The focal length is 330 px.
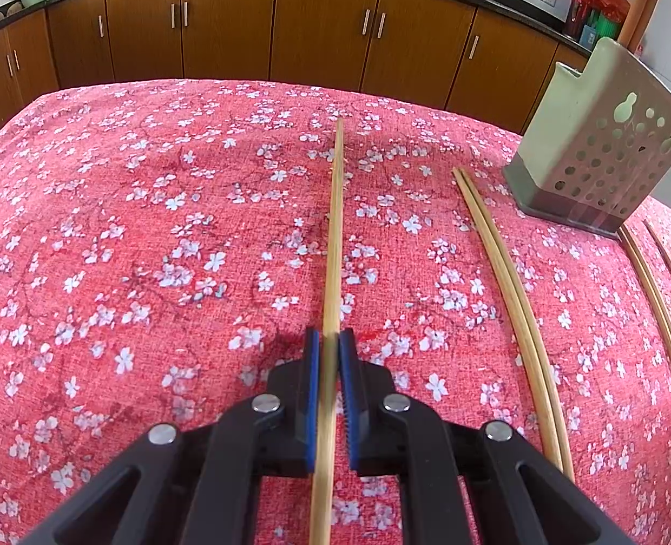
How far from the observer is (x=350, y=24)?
3.300 ft

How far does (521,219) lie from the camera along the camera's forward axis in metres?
0.210

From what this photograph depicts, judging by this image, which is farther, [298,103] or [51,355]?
[298,103]

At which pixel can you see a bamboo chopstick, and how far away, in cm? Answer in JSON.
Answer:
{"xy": [334, 242], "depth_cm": 16.1}

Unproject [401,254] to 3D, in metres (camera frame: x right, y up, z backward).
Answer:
(0.034, 0.009, -0.168)

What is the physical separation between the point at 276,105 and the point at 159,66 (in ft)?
4.416

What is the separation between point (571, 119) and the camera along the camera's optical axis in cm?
15.9

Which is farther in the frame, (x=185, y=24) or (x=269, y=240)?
(x=185, y=24)

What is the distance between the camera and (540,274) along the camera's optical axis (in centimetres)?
17.8

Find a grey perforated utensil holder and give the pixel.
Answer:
(604, 155)

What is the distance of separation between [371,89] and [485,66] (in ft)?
1.687

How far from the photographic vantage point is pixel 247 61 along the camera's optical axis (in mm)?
1129

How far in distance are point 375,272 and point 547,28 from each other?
1.535 metres

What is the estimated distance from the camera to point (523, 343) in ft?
0.470

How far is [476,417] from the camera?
0.122 metres

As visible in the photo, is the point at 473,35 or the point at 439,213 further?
the point at 473,35

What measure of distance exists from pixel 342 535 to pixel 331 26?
1.382 meters

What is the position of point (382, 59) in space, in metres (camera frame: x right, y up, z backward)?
(0.197, 0.847, -1.126)

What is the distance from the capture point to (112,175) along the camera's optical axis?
16.9 centimetres
